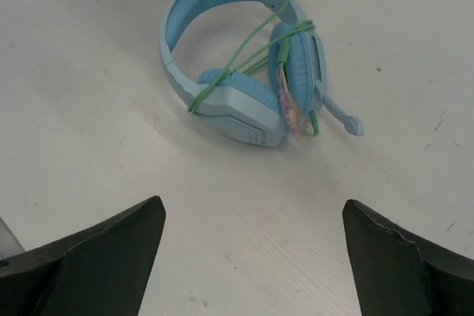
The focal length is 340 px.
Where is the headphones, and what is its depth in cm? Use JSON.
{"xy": [251, 113], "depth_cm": 35.1}
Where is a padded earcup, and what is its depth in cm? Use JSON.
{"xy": [298, 65], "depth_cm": 36.8}
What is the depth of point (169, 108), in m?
0.438
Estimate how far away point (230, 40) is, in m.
0.479
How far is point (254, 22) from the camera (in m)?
0.492
